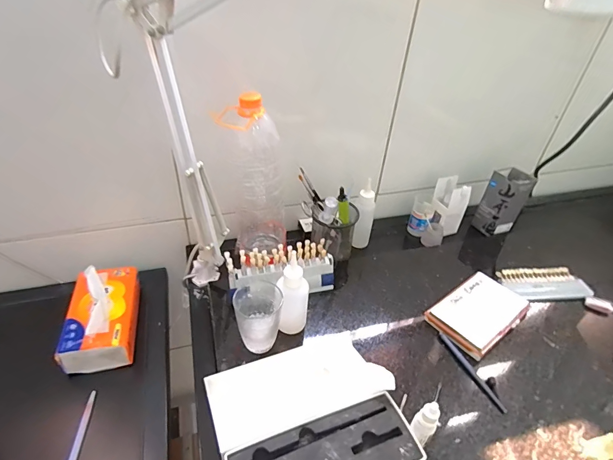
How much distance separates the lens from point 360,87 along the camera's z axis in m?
1.028

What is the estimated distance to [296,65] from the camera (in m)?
0.880

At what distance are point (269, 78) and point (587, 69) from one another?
64.5 cm

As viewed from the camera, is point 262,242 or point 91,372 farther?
point 262,242

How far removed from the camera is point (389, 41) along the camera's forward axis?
96.8 centimetres

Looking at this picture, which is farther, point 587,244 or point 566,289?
point 587,244

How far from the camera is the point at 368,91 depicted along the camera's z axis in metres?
1.047

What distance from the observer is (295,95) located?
36.97 inches

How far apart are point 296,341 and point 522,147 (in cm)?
69.0

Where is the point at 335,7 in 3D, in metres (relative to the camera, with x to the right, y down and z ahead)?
(0.064, -0.500, 0.838)

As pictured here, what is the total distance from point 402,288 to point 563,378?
0.247 meters

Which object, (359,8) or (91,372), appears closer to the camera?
(91,372)

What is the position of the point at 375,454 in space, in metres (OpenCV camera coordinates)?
(0.076, 0.251, 0.419)

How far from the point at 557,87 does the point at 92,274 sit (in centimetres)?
96.2

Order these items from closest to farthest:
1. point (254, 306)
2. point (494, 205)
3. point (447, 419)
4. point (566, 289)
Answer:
1. point (447, 419)
2. point (254, 306)
3. point (566, 289)
4. point (494, 205)

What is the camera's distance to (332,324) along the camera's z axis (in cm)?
58.2

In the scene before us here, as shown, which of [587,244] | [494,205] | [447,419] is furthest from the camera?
[587,244]

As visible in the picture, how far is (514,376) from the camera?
0.534 metres

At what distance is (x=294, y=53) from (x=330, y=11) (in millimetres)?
118

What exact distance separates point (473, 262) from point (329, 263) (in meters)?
0.313

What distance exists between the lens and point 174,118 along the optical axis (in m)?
0.480

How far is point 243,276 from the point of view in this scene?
0.589 metres

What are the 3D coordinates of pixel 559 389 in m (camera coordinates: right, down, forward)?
(0.341, 0.216, 0.523)
